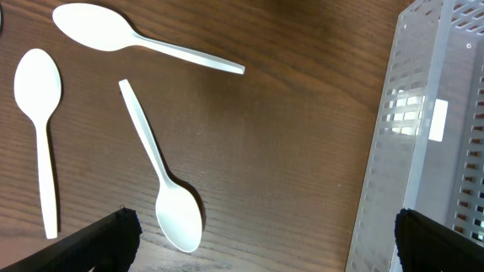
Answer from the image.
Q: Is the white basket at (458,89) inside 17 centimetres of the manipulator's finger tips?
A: no
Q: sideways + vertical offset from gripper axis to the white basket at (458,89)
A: 21.7 centimetres right; 2.3 centimetres down
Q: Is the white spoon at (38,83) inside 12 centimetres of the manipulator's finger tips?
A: no
